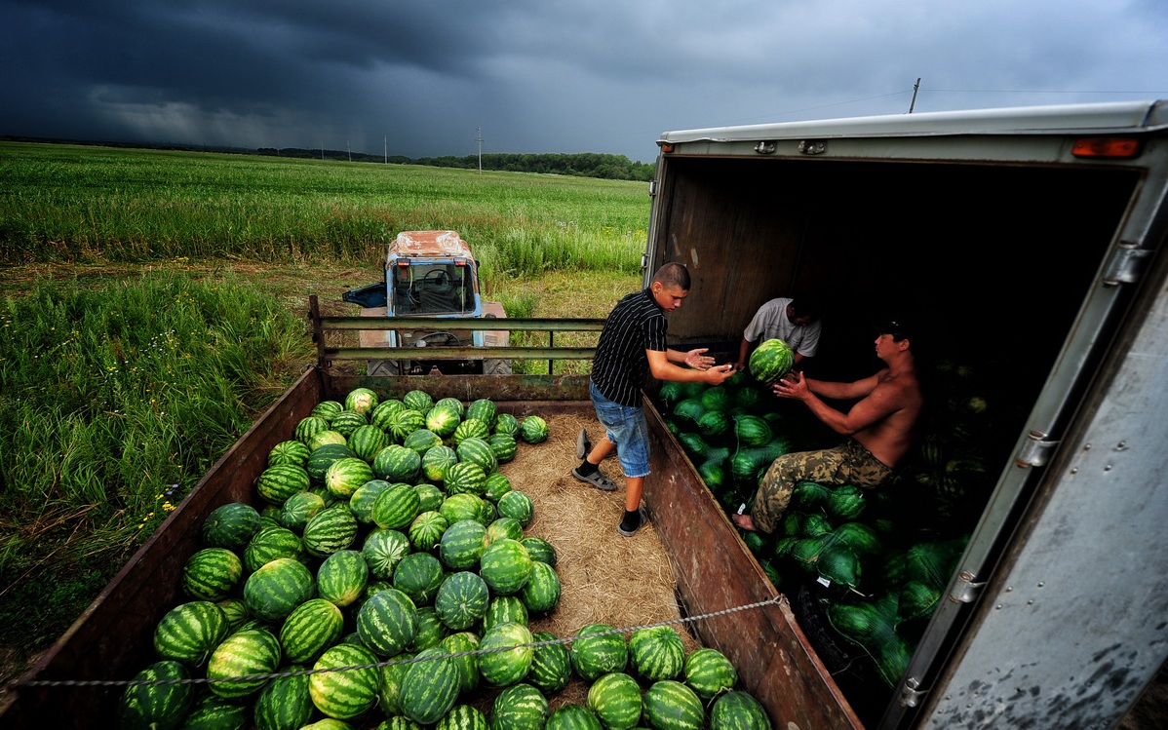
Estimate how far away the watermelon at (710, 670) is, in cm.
254.3
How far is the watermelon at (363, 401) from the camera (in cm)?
469.9
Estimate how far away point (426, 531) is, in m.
3.242
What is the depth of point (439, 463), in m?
3.900
